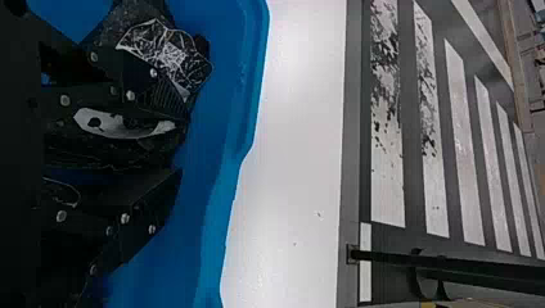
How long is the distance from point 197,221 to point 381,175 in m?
1.784

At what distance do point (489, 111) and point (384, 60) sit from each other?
2687 mm

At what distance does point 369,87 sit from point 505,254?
2815 millimetres

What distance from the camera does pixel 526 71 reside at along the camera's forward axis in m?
5.645

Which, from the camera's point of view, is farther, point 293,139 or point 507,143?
point 507,143

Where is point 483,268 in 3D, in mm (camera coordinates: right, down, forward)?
(764, 430, 1021)

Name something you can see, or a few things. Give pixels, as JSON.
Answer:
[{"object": "black packet", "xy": [121, 144]}]

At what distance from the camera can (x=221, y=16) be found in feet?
0.646

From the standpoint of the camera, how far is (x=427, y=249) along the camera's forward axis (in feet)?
6.554

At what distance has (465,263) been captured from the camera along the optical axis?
1068 mm

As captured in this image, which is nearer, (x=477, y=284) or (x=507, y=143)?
(x=477, y=284)

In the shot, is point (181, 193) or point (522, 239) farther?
point (522, 239)

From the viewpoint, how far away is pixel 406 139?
2.100 meters

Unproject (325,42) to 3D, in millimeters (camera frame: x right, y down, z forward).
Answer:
(64, -143, 363)

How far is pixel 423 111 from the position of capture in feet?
7.851

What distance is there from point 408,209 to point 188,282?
2047 millimetres

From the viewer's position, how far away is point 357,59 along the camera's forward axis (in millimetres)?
1856

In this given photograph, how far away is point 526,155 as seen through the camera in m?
4.840
